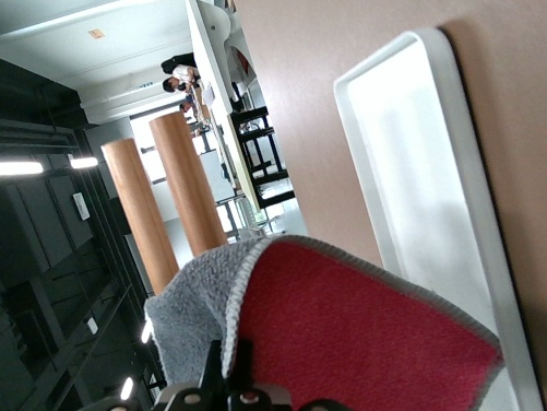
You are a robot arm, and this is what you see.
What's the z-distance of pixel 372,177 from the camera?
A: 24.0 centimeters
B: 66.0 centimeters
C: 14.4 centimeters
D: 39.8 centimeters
A
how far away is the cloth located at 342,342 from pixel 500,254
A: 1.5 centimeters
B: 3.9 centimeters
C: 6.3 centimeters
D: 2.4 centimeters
C
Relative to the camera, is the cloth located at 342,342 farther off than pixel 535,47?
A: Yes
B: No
A
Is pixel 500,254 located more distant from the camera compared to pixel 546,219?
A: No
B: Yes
B
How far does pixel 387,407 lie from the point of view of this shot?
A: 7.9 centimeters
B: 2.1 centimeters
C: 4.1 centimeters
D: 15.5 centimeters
D
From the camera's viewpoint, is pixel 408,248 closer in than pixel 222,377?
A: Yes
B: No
B
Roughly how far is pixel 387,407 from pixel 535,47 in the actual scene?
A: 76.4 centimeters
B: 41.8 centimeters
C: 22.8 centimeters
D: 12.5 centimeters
D
